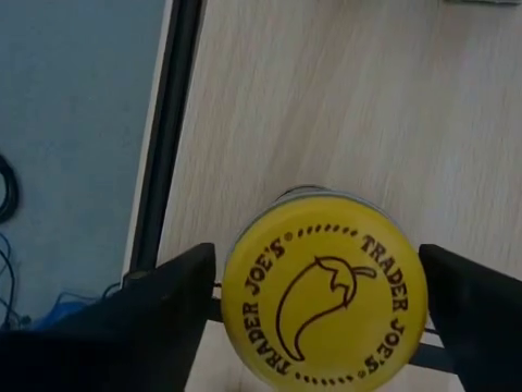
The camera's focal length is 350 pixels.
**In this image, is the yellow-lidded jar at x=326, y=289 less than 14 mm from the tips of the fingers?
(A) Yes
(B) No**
(B)

